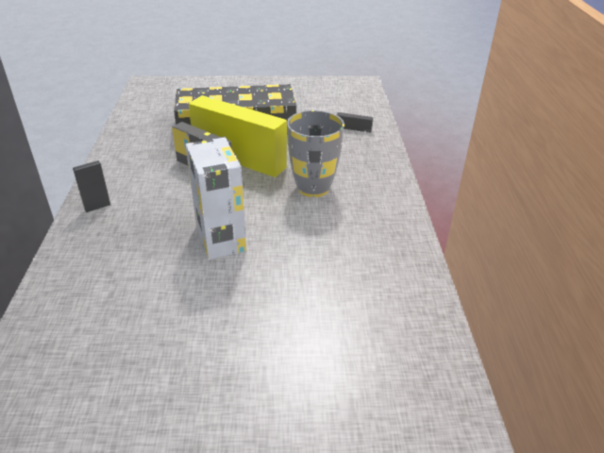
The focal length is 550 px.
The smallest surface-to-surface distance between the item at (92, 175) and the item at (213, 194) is 13.8 cm.
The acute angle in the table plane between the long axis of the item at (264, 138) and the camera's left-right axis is 31°.
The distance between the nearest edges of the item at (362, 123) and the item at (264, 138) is 16.1 cm.
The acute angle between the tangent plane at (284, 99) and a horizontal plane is 0°.
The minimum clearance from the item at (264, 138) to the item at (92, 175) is 18.2 cm.
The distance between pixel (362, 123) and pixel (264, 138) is 22.3 cm.
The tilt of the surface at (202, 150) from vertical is 90°.
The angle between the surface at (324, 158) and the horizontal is 86°.
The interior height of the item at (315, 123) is 10.1 cm.
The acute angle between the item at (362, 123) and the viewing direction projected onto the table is 74°.
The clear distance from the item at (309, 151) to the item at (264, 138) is 2.6 cm.
